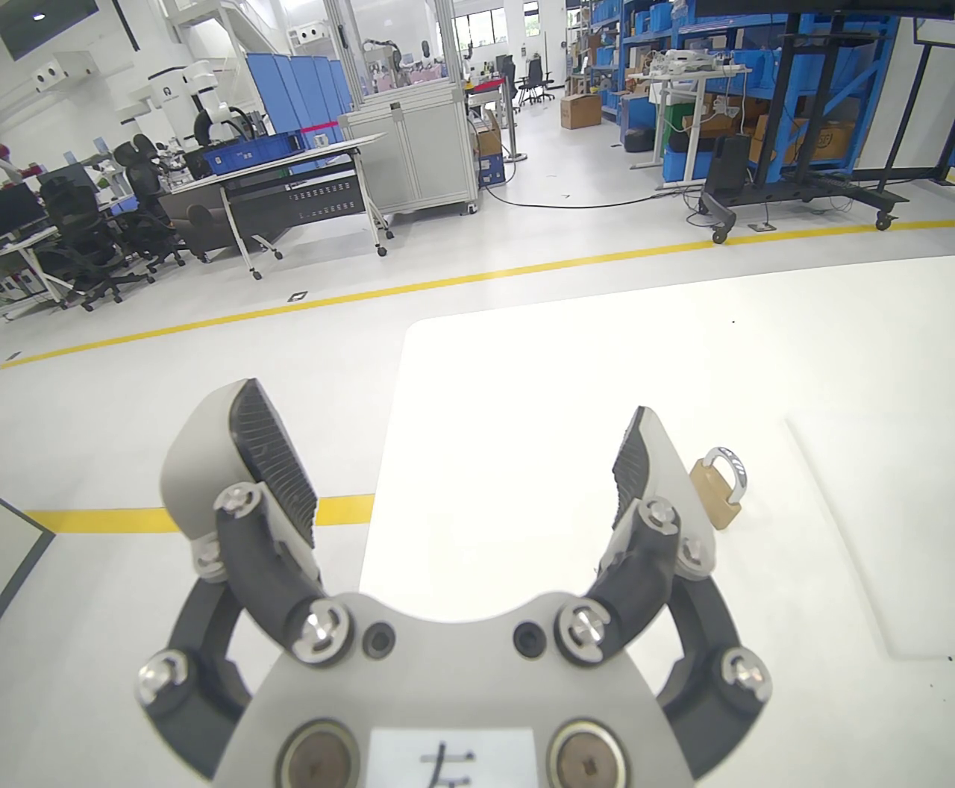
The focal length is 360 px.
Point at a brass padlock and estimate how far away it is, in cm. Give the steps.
Position in the image: (721, 501)
Endpoints: (708, 453), (736, 514)
Size in pixels = sqrt((736 - 708)^2 + (514 - 453)^2) = 67 px
True size ≈ 4.7 cm
Depth = focal length * true size / size in pixels = 360 * 4.7 / 67 = 25.3 cm
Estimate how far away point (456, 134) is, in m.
2.735
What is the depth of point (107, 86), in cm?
354.6
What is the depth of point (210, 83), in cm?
284.0
